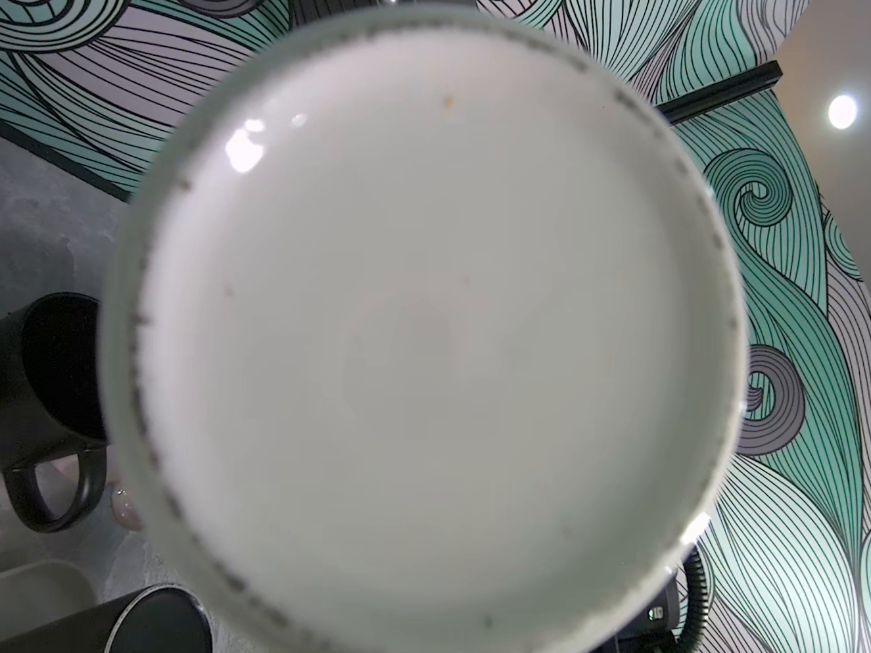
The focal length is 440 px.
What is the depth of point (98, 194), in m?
0.455
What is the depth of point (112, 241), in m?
0.450
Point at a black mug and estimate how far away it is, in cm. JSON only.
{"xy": [41, 421], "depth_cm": 23.1}
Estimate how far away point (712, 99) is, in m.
0.762
